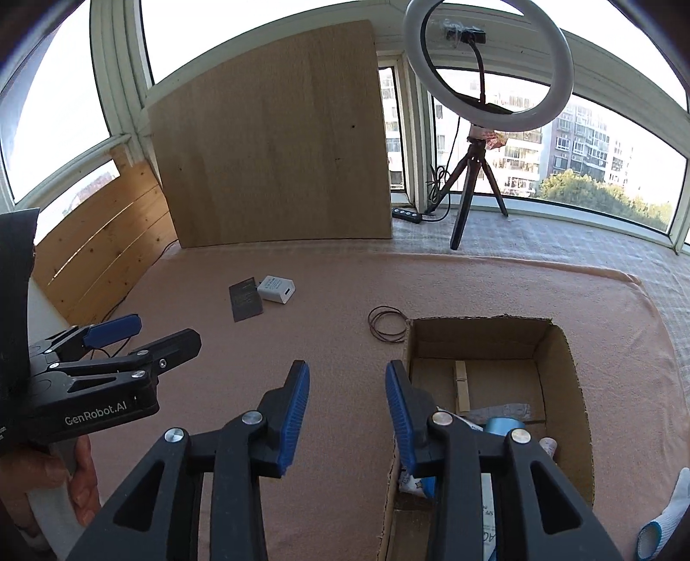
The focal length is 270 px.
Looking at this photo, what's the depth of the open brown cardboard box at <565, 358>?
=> 19 centimeters.
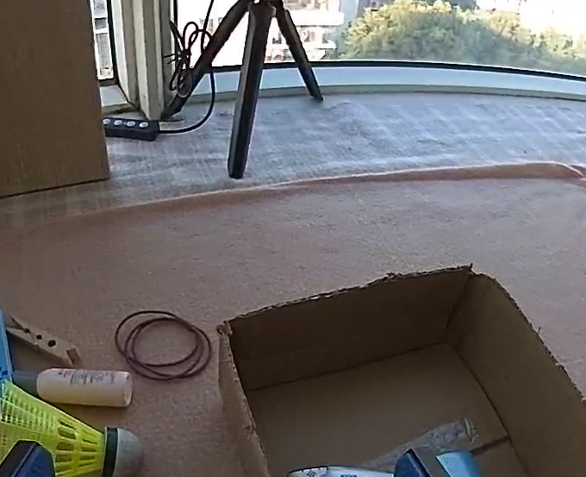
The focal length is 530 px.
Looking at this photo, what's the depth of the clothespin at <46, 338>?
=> 30 centimeters.
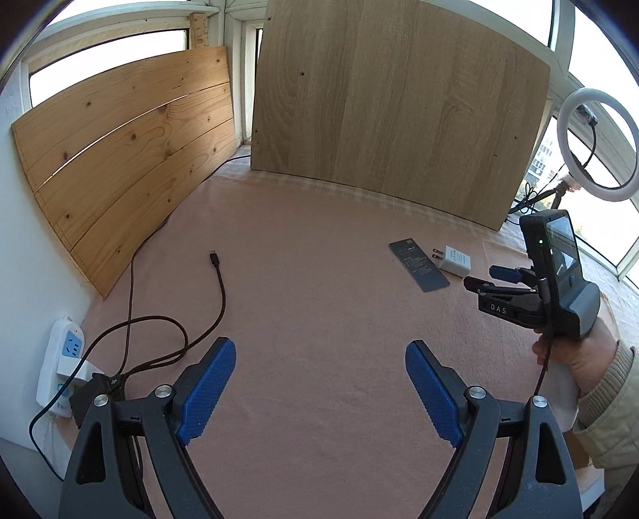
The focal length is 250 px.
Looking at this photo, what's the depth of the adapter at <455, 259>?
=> 32 centimeters.
